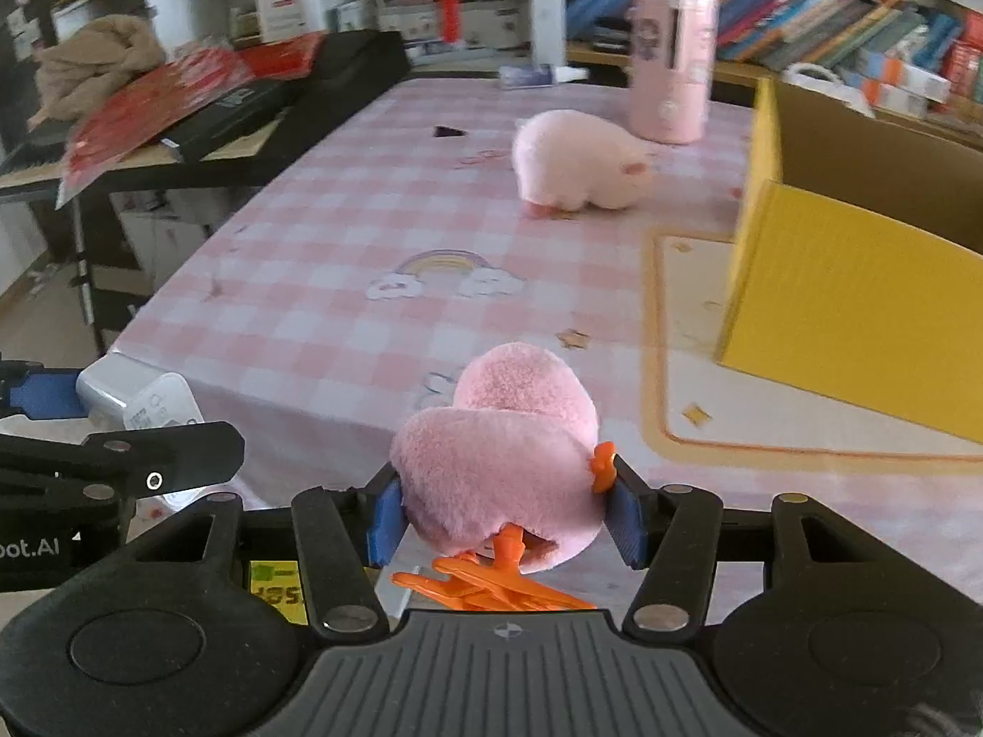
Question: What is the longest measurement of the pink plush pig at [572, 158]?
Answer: 4.0 inches end to end.

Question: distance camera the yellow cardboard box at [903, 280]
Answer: About 7.8 inches.

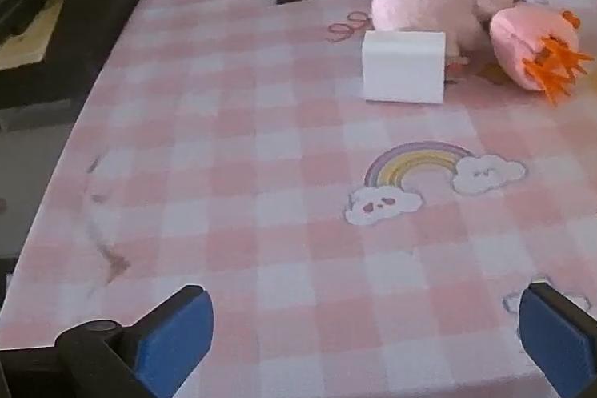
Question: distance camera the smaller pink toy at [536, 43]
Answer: About 13.9 inches.

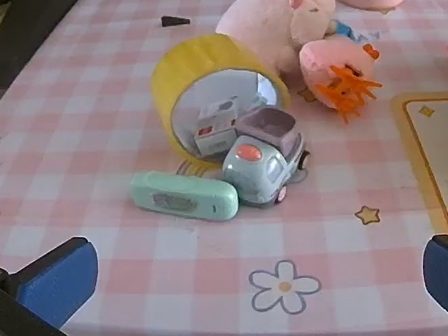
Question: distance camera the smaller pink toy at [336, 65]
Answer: About 14.8 inches.

